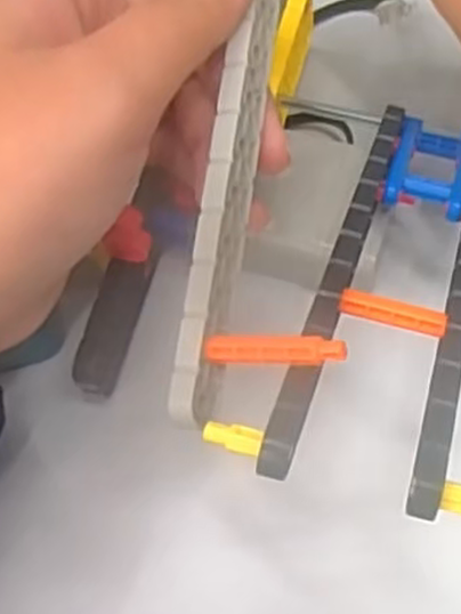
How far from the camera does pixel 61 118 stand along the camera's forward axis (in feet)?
0.60

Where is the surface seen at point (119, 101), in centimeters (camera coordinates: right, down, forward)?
(-2.3, -4.3, 18.5)

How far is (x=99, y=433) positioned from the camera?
269mm

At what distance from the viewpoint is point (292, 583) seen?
244 mm

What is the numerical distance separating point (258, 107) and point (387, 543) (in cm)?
13.0

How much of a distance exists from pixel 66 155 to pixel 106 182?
1.3 cm

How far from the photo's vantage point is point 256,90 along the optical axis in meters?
0.21

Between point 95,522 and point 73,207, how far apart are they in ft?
0.36

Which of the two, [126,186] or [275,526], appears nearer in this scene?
[126,186]

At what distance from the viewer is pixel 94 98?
0.18 metres

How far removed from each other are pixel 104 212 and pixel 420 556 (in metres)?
0.14

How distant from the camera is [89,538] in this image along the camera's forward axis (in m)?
0.26

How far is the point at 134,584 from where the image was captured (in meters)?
0.25

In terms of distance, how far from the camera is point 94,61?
18.6 cm

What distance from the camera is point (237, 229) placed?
0.20 meters

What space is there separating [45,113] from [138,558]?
13.5 cm

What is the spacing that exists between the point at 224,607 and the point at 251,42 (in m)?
0.15

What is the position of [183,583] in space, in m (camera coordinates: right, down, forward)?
(-0.014, 0.082, 0.249)

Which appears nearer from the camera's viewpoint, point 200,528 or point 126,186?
point 126,186

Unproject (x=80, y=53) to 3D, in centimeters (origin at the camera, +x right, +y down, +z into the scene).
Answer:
(-3.0, -5.2, 18.6)
